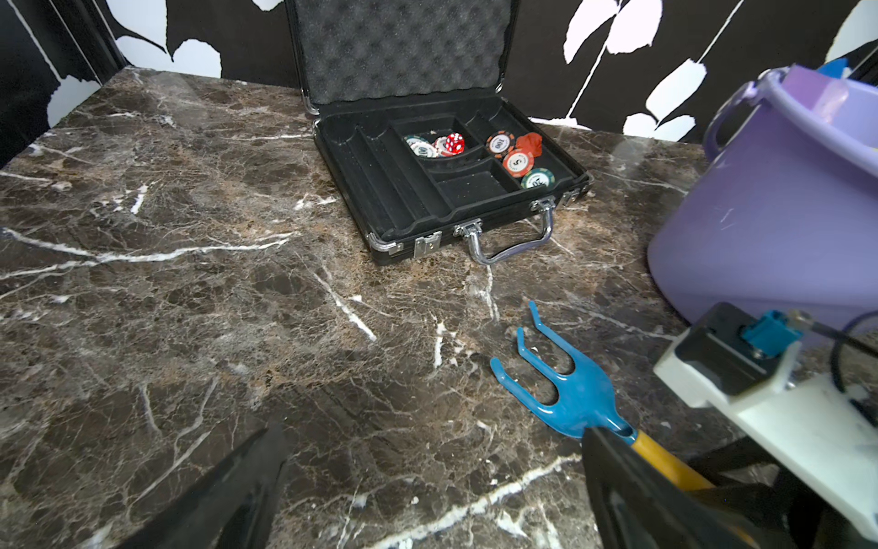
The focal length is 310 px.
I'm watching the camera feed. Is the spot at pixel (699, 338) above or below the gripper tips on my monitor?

Above

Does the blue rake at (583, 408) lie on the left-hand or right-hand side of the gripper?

right

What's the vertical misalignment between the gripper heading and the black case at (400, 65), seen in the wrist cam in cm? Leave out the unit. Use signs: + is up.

12.4

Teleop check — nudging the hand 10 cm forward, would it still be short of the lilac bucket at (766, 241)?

Yes

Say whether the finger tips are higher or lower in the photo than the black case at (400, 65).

Lower

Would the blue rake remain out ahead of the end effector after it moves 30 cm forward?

No

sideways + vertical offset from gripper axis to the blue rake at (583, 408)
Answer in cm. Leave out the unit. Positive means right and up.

12.0, -11.4

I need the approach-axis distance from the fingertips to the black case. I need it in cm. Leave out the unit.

39.4

